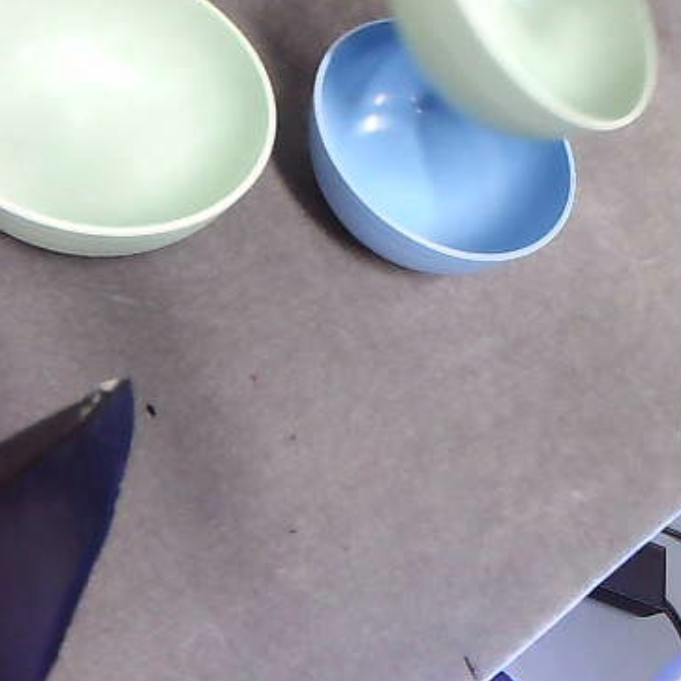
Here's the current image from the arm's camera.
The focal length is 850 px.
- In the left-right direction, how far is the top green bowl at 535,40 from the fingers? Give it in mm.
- right 56mm
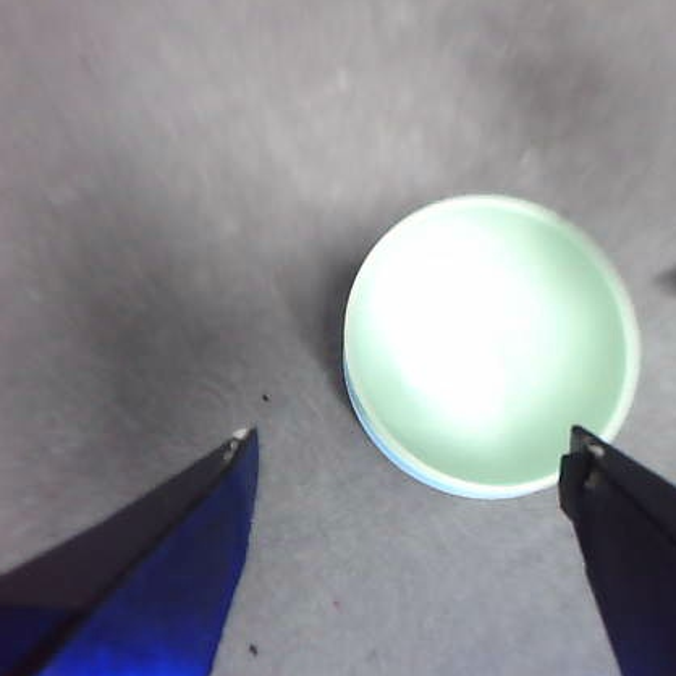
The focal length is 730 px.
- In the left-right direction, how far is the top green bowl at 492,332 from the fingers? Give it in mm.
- right 44mm
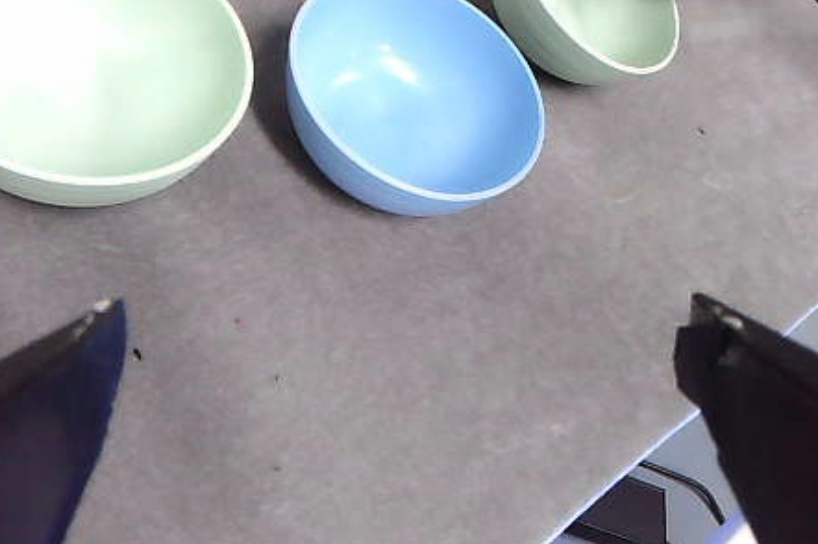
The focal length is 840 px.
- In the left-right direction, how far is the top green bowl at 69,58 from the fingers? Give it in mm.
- left 155mm
